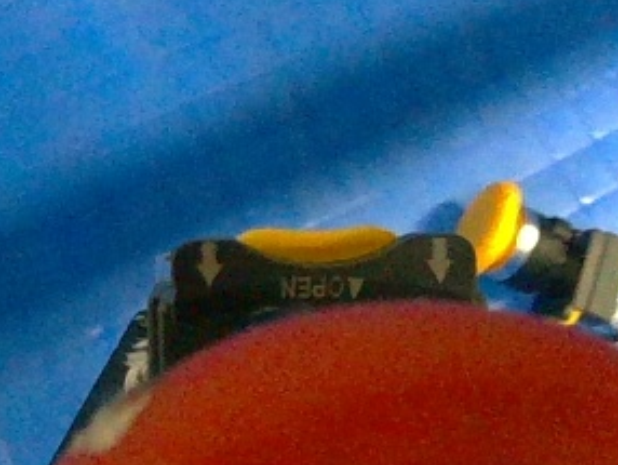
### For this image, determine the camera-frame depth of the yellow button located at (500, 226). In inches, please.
around 12.1 inches

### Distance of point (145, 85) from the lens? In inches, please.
around 12.1 inches

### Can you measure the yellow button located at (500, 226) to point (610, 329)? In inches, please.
around 2.0 inches

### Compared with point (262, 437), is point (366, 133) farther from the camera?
yes

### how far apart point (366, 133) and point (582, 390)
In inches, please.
around 10.4 inches

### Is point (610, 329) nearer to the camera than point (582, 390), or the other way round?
point (582, 390)

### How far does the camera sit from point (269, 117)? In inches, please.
around 12.5 inches

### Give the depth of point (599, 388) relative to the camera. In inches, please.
around 2.8 inches

